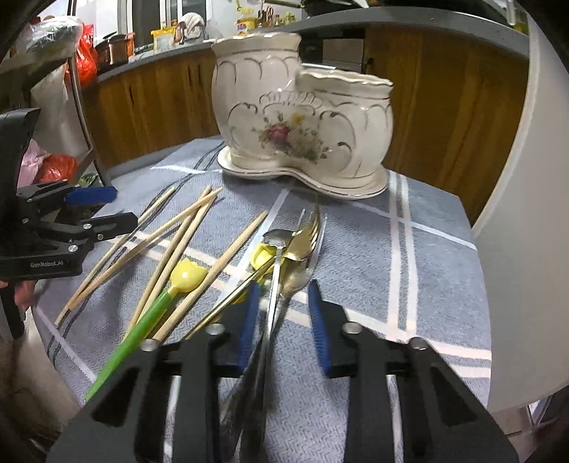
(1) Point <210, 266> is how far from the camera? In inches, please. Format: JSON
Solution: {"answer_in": 6.3}
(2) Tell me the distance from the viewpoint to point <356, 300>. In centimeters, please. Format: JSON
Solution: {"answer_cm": 13.8}
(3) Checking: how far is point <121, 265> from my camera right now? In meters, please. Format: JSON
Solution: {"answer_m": 0.152}
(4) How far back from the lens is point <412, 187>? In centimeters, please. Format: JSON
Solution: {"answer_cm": 23.4}
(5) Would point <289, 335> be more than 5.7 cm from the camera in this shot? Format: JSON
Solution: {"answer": true}
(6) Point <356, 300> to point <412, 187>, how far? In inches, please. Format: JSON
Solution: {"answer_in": 6.9}
